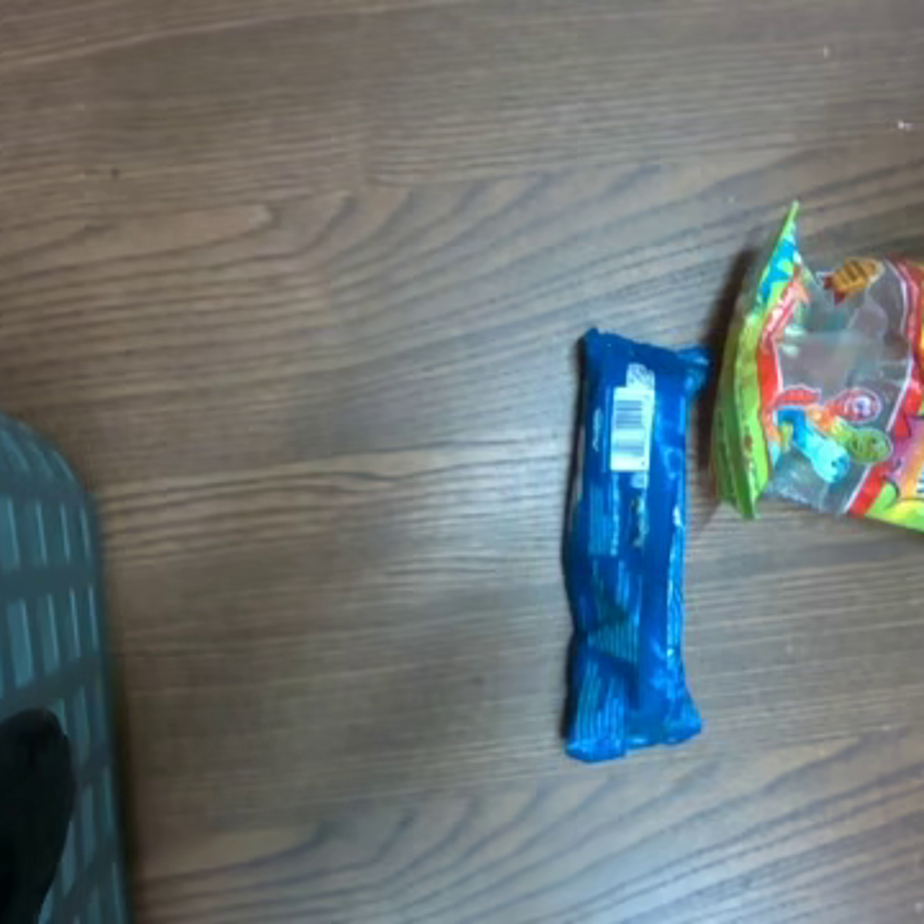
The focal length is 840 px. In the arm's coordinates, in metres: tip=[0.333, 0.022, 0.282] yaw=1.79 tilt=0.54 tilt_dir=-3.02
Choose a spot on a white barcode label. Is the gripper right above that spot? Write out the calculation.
White barcode label: at (635, 399)
Going straight down, the gripper lands at: (457, 589)
Error right in the image ≈ 0.077 m
Error up in the image ≈ 0.086 m
Image right, in the arm's axes = (cos(yaw), sin(yaw)) = (cos(1.79), sin(1.79)) = (-0.217, 0.976)
Image up, in the arm's axes = (-sin(yaw), cos(yaw)) = (-0.976, -0.217)
Move = error right × image right + error up × image up = 0.077 × (-0.217, 0.976) + 0.086 × (-0.976, -0.217) = (-0.101, 0.056) m
Goal = tip + move = (0.333, 0.022) + (-0.101, 0.056) = (0.232, 0.078) m
Distance to move = √((-0.101)² + 0.056²) = 0.115 m
Lined up (within 0.02 m)? 0.115 ≥ 0.02, so no
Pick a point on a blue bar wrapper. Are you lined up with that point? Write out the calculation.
Blue bar wrapper: at (630, 714)
Going straight down, the gripper lands at: (457, 589)
Error right in the image ≈ 0.076 m
Error up in the image ≈ -0.053 m
Image right, in the arm's axes = (cos(yaw), sin(yaw)) = (cos(1.79), sin(1.79)) = (-0.217, 0.976)
Image up, in the arm's axes = (-sin(yaw), cos(yaw)) = (-0.976, -0.217)
Move = error right × image right + error up × image up = 0.076 × (-0.217, 0.976) + (-0.053) × (-0.976, -0.217) = (0.035, 0.086) m
Goal = tip + move = (0.333, 0.022) + (0.035, 0.086) = (0.368, 0.108) m
Distance to move = √(0.035² + 0.086²) = 0.093 m
Lined up (within 0.02 m)? 0.093 ≥ 0.02, so no
